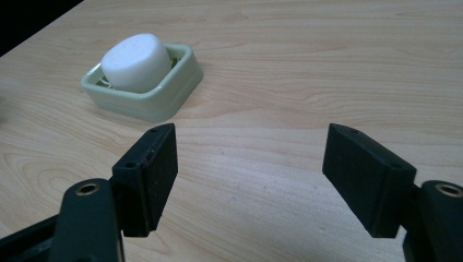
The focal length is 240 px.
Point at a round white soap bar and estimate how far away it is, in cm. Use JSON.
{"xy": [135, 62], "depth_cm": 22.0}
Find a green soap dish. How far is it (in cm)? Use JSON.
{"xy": [153, 106], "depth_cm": 22.0}
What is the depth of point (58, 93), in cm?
32.8
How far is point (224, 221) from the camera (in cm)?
15.8
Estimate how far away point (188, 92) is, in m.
0.25
